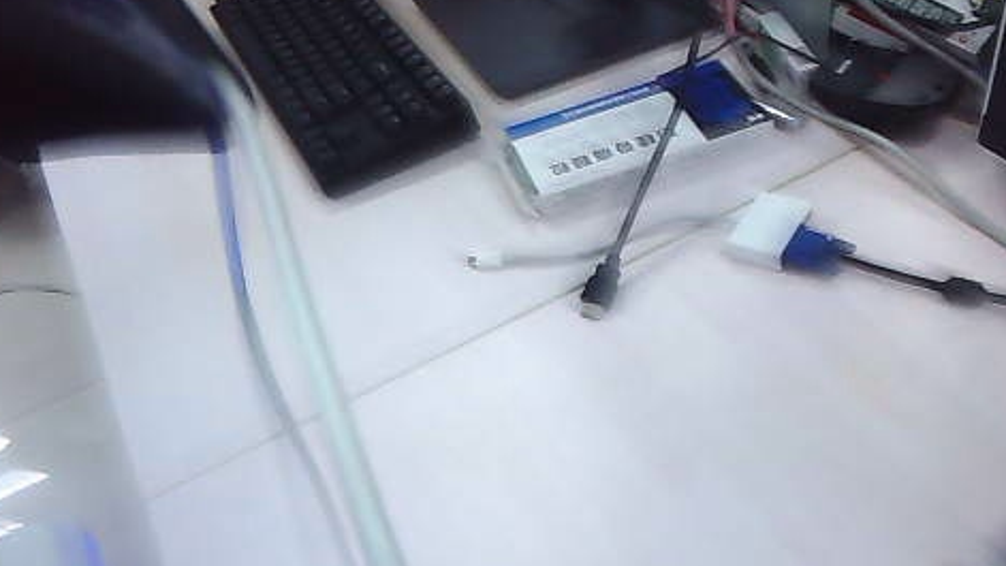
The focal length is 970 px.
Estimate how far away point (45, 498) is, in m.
0.608
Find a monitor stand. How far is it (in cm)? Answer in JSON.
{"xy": [532, 22], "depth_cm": 89.8}
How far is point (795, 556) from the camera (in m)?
0.508
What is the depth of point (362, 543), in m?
0.541
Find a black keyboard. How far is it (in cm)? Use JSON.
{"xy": [366, 107], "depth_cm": 79.8}
